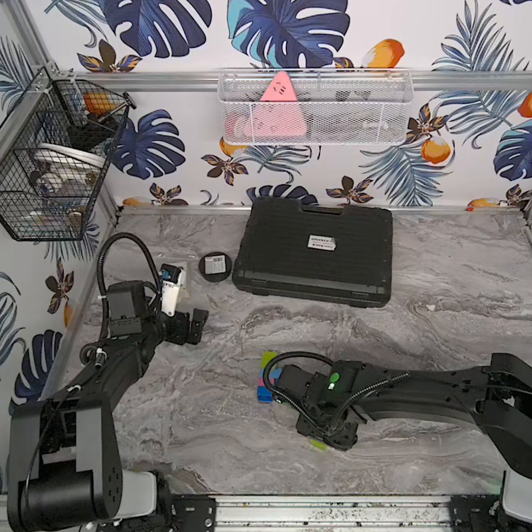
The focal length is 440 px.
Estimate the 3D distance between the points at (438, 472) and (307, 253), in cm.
53.3
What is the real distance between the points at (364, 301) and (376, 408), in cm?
45.1
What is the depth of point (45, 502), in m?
0.427
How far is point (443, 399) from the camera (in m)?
0.507
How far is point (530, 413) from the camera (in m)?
0.502
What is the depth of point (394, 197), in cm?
126.7
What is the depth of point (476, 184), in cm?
122.3
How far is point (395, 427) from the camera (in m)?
0.869
